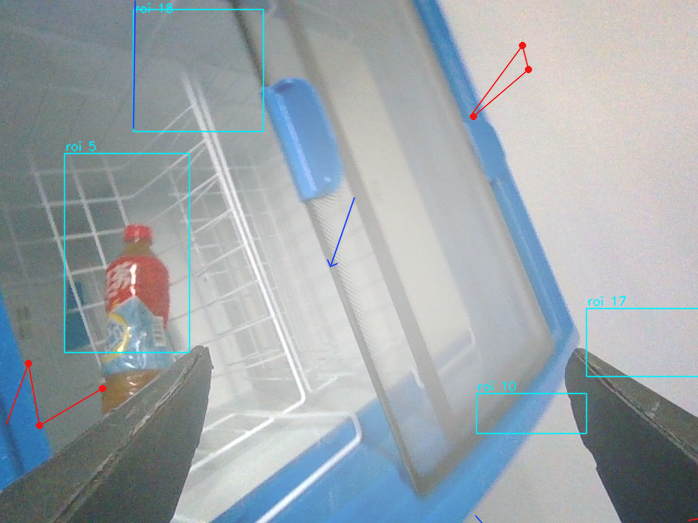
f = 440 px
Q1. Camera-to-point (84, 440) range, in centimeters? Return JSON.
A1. {"value_cm": 6.9}

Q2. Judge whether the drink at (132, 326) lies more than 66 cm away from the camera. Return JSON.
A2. {"value": false}

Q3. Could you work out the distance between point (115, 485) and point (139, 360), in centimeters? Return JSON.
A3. {"value_cm": 36.2}

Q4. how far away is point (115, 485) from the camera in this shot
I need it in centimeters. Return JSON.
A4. {"value_cm": 6.6}

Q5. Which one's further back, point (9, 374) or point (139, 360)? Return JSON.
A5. {"value": "point (139, 360)"}

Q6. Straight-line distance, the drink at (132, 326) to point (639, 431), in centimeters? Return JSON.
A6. {"value_cm": 41.7}

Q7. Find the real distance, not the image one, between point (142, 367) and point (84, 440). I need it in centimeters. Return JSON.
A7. {"value_cm": 35.3}

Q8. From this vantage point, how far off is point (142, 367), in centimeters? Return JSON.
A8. {"value_cm": 38.6}

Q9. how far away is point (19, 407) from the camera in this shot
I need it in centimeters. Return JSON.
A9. {"value_cm": 21.6}

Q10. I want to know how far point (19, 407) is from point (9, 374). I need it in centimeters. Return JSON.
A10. {"value_cm": 1.8}

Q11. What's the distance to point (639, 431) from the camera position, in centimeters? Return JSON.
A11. {"value_cm": 7.6}

